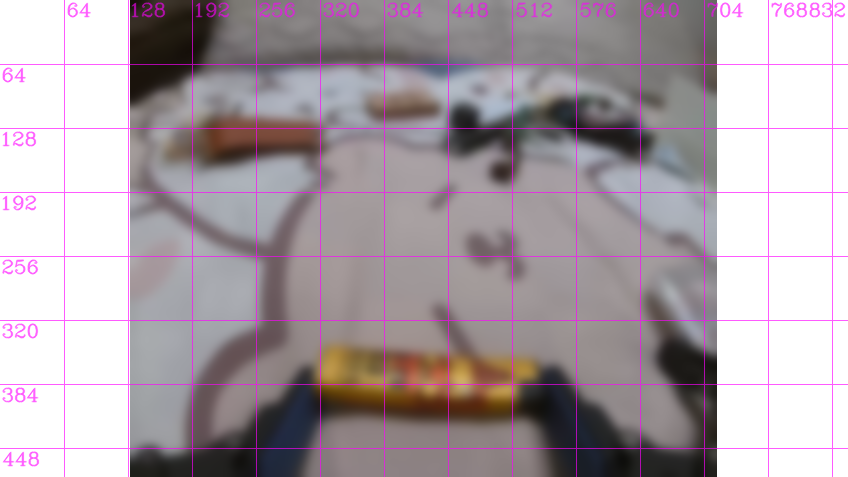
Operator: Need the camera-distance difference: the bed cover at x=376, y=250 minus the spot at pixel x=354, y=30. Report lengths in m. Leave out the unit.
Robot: -0.416
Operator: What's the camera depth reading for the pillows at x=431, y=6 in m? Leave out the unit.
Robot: 0.600
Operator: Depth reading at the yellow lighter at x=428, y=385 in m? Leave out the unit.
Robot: 0.097
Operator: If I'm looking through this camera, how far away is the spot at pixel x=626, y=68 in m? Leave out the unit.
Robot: 0.638
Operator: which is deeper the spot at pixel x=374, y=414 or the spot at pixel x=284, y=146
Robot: spot at pixel x=284, y=146
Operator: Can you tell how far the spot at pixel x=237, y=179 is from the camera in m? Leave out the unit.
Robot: 0.211
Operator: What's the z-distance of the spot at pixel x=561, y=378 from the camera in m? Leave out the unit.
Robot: 0.094
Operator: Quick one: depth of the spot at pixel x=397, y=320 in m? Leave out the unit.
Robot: 0.126
